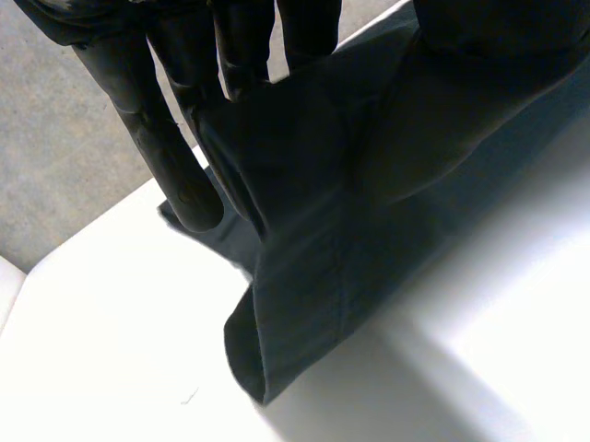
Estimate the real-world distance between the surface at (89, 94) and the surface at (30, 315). I get 38.2 cm.
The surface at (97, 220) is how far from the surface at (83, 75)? The distance is about 26.1 cm.
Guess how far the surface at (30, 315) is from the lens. The surface at (30, 315) sits about 53.8 cm away.
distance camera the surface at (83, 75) Depth: 62.3 cm.
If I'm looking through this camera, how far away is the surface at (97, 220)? About 69.3 cm.
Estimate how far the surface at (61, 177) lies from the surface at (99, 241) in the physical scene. Roughly 15.7 cm.
